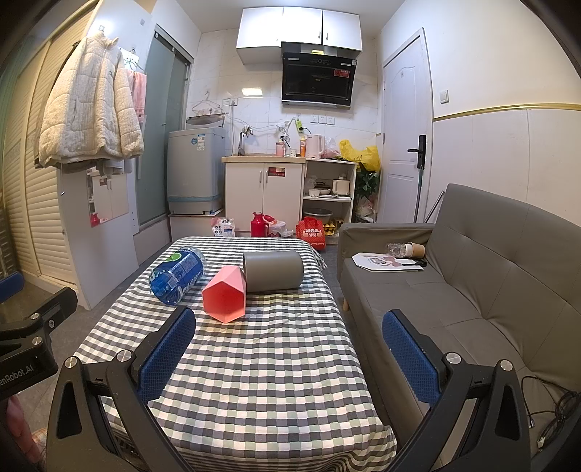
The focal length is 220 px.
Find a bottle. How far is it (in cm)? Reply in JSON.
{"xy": [180, 271], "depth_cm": 33.4}
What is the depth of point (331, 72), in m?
1.72
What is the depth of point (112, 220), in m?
1.12
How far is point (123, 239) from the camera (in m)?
1.25
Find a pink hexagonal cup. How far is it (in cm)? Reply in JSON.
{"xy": [224, 294], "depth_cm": 29.9}
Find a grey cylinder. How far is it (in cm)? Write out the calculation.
Position in the image: (269, 271)
Edges: (244, 272), (303, 267)
Apparent size = sqrt((303 - 244)^2 + (272 - 267)^2) = 59 px
True size: about 10.1 cm
Distance from the camera = focal length * true size / apparent size = 220 * 10.1 / 59 = 37.7 cm
